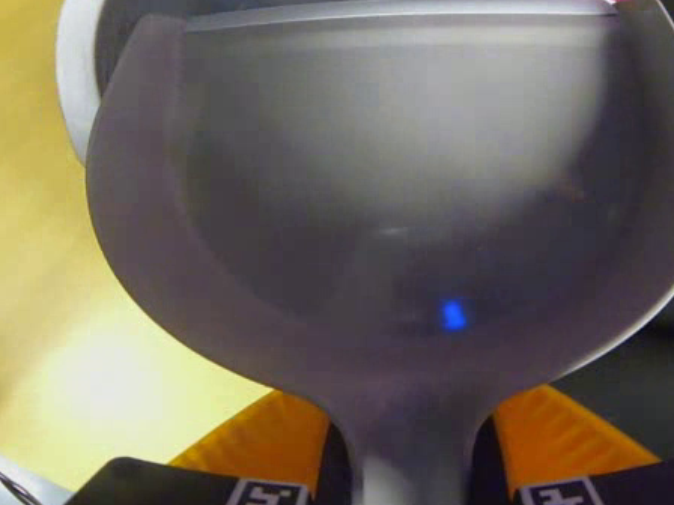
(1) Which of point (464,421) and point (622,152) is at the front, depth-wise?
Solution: point (464,421)
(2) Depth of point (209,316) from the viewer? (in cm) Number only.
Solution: 15.1
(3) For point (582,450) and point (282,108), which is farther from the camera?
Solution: point (282,108)
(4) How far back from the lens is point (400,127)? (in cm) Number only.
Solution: 17.5
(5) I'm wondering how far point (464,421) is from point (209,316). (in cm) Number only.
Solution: 8.4
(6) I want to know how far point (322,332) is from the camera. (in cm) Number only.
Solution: 16.8
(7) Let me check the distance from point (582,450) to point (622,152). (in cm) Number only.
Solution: 12.8
